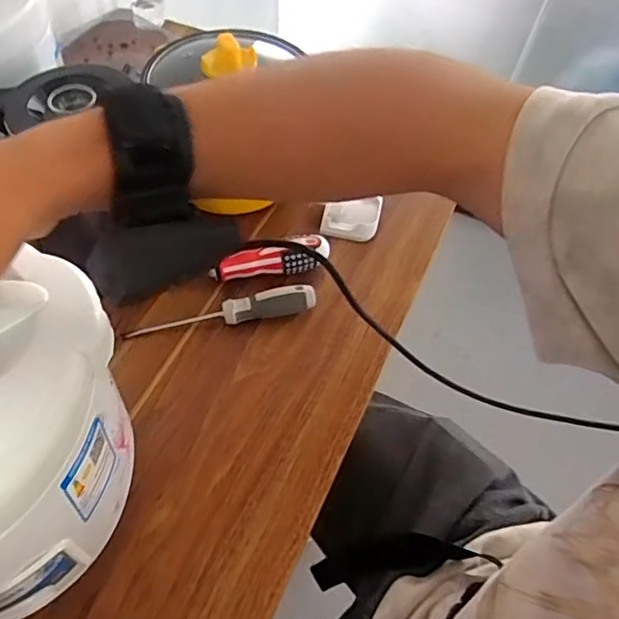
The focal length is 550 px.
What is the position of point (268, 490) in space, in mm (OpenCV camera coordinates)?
(-36, 147, 444)

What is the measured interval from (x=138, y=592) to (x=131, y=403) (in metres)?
0.15

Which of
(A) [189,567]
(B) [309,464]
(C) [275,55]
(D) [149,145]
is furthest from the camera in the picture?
(C) [275,55]

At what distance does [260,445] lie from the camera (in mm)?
463

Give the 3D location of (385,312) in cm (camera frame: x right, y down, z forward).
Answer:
(7.0, 0.3, 55.9)

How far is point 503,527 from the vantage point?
56.6cm

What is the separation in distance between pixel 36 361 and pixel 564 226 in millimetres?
267

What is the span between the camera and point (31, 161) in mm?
210

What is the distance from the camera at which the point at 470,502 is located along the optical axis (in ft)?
1.94

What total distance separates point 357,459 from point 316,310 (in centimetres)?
19.5

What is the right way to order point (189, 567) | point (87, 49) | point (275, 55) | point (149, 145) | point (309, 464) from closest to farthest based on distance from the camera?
point (149, 145) < point (189, 567) < point (309, 464) < point (275, 55) < point (87, 49)

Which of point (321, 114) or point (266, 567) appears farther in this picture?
point (266, 567)

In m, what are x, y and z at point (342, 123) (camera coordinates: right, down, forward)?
(0.015, -0.097, 0.294)

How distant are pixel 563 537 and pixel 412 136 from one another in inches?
8.65

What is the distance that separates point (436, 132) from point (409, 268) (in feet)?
0.96

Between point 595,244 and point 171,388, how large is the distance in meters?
0.34

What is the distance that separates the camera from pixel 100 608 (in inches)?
14.88

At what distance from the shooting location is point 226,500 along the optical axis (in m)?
0.43

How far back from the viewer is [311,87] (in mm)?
278

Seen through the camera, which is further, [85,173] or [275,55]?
[275,55]

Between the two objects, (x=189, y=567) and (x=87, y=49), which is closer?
(x=189, y=567)

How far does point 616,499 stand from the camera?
0.914 feet

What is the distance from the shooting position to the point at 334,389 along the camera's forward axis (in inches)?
19.79
